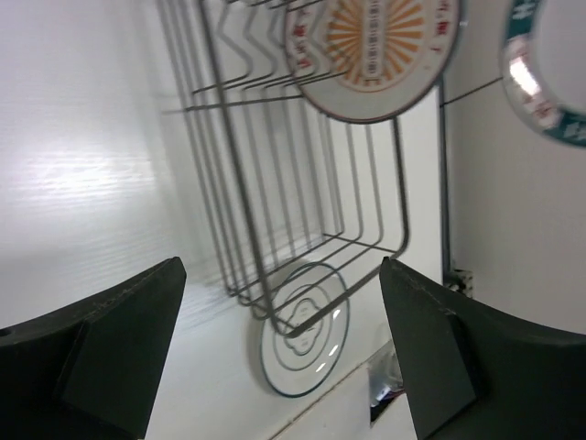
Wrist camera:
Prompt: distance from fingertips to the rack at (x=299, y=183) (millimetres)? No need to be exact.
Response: 333

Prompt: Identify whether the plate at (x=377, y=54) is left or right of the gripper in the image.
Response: right

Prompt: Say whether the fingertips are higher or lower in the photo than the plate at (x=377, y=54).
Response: lower

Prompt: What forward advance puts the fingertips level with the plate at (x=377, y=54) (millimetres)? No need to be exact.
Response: 308

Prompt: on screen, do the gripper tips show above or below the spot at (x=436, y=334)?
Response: above

